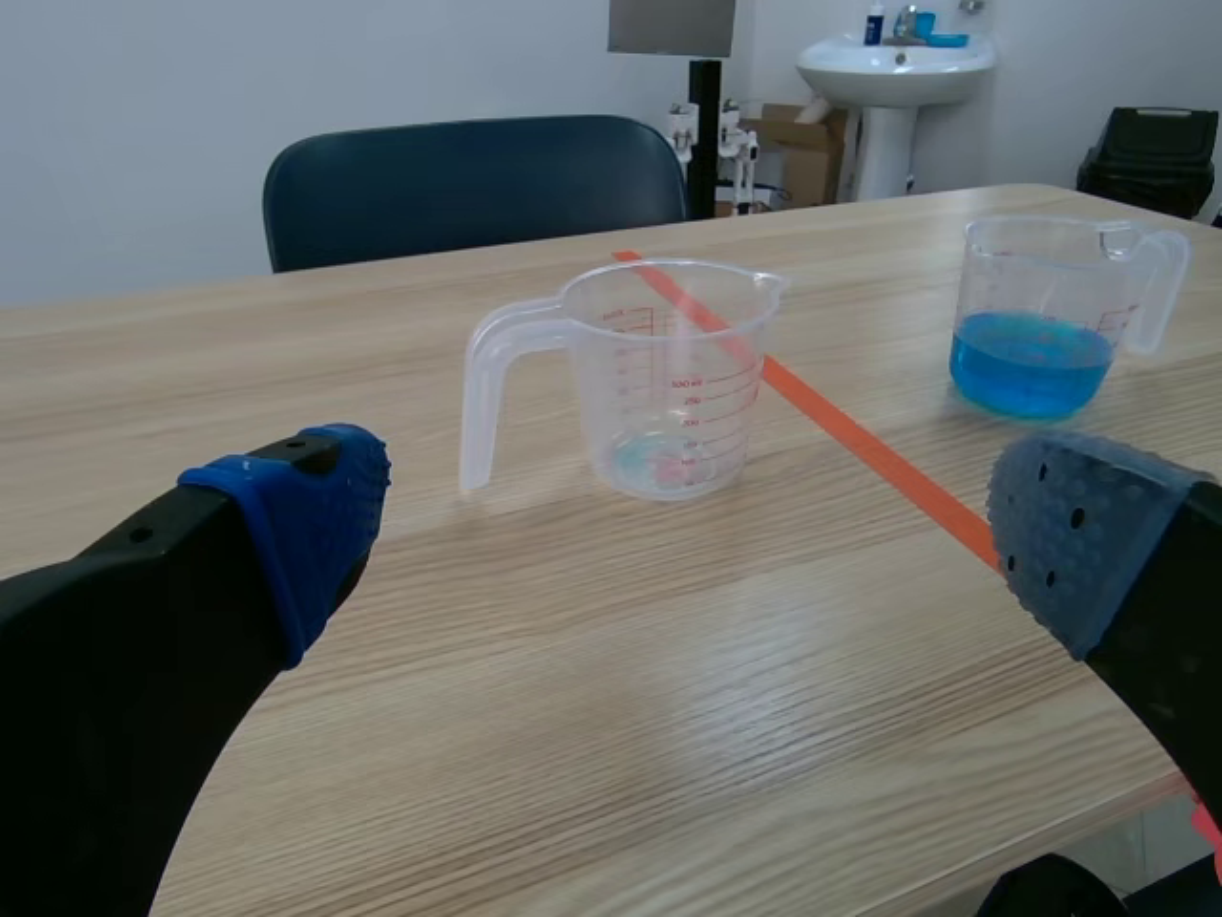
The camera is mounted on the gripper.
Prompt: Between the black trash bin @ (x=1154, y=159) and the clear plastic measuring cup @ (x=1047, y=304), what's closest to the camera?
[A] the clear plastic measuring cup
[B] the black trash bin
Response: A

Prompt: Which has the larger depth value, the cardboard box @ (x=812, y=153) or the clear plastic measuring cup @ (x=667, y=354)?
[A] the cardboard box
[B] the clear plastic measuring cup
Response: A

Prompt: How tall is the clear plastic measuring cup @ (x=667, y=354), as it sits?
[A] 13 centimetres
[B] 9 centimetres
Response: B

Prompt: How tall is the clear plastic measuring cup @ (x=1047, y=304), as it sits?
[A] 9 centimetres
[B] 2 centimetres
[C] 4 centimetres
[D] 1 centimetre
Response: A

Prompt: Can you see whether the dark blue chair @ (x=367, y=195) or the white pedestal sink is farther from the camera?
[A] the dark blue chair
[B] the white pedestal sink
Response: B

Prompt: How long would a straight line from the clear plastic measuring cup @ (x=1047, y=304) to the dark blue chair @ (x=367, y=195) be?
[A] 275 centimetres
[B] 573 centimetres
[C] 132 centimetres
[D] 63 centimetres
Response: D

